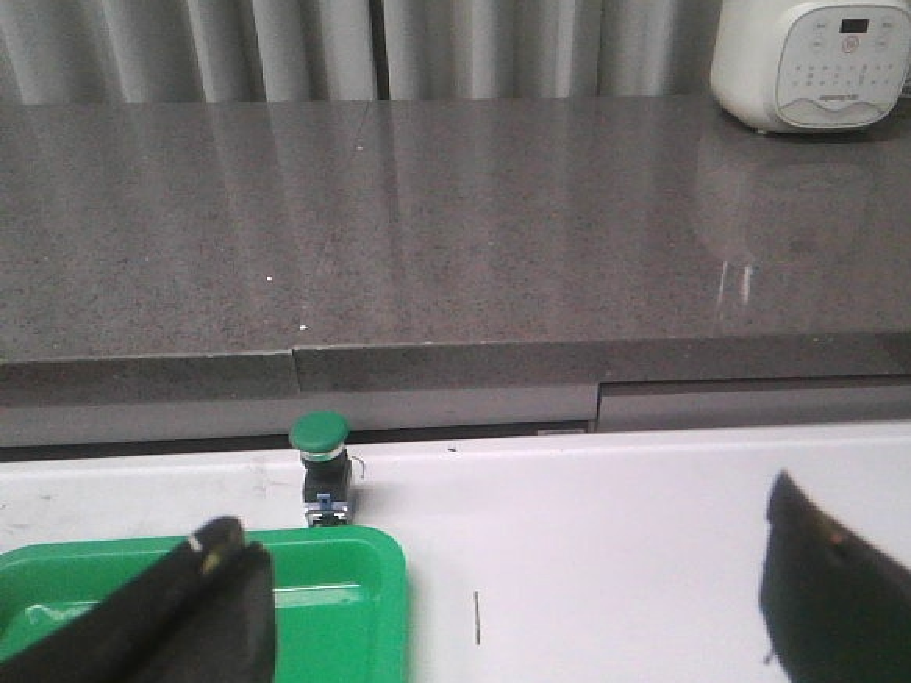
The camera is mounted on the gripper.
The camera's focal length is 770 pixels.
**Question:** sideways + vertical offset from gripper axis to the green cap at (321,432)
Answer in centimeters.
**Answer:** To center the green cap at (321,432) on the tool axis, the gripper moves 12.1 cm to the left and 15.4 cm down.

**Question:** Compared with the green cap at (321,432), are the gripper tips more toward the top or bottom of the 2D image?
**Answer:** The gripper tips are closer to the bottom edge than the green cap at (321,432).

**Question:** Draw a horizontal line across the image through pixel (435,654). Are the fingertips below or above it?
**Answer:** The fingertips appear above pixel (435,654) in the image.

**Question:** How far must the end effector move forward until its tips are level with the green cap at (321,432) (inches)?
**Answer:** 14.1 in along the approach axis.

